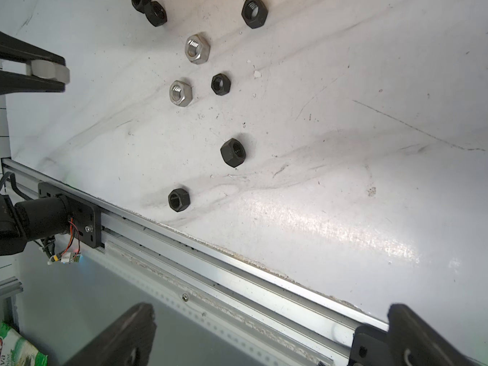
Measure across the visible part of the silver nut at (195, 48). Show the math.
True size ≈ 2.8 cm
Endpoints: (187, 39), (206, 59)
Apparent size = √((206 - 187)² + (59 - 39)²) = 28 px
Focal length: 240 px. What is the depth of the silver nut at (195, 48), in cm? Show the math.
Distance = focal length × true size / apparent size = 240 × 2.8 / 28 = 24.0 cm
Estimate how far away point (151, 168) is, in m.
0.325
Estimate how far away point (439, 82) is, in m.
0.169
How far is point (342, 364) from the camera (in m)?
0.231
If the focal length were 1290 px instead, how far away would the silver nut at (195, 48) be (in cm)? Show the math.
Distance = focal length × true size / apparent size = 1290 × 2.8 / 28 = 129.0 cm
